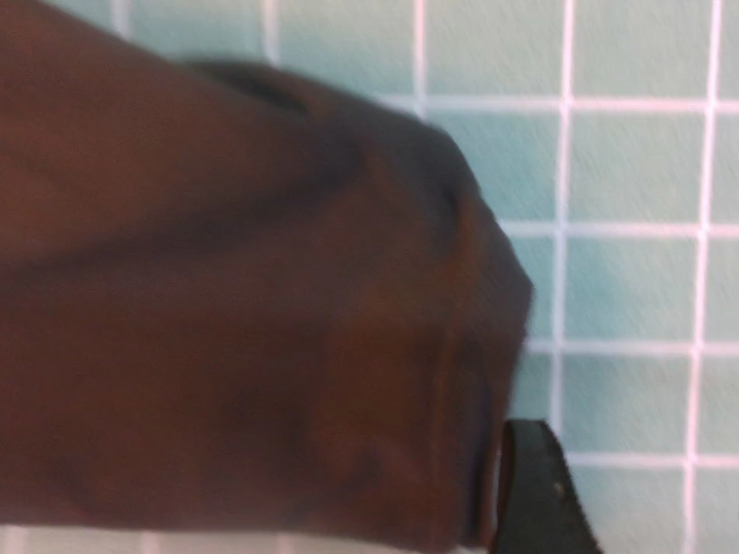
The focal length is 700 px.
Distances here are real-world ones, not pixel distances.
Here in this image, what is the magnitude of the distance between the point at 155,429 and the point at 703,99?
21.1cm

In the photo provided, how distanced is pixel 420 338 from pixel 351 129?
70 mm

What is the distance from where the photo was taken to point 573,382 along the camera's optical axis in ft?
0.802

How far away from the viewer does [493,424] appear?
22.7 centimetres

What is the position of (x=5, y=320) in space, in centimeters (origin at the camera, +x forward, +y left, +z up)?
(22.7, 11.5, -1.4)

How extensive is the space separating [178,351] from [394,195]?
86 mm

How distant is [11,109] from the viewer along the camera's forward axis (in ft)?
0.729

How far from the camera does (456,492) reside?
22.6 centimetres

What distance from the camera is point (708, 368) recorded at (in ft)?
0.793

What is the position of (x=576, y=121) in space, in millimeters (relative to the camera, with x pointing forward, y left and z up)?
(234, -70, 53)

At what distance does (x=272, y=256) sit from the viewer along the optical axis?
0.745 feet

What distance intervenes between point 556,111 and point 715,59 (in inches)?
2.15

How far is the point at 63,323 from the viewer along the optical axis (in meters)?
0.227

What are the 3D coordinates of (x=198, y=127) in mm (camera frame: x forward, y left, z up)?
(220, 53, 46)

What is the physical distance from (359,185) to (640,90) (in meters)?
0.099

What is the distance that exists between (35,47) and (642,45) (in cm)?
19.2

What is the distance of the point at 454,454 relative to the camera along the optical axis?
0.737 ft

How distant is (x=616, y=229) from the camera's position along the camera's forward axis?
0.779ft
